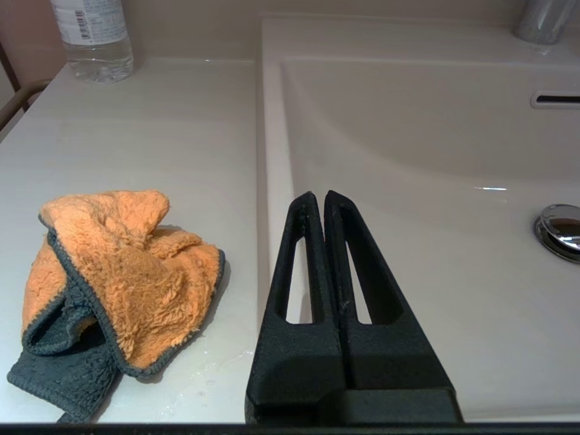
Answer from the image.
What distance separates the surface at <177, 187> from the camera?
From where the picture was taken, the surface at <177, 187> is about 310 millimeters away.
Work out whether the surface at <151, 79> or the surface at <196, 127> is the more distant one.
Of the surface at <151, 79> and the surface at <196, 127>, the one with the larger depth is the surface at <151, 79>.
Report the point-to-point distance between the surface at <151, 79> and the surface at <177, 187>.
Going straight from the surface at <151, 79> to the surface at <177, 187> covers 202 millimeters.
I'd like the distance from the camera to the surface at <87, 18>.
From the look of it, the surface at <87, 18> is 405 millimeters from the camera.
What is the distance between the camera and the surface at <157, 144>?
In camera coordinates, the surface at <157, 144> has a depth of 353 millimeters.
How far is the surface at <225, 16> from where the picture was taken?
From the look of it, the surface at <225, 16> is 464 millimeters from the camera.
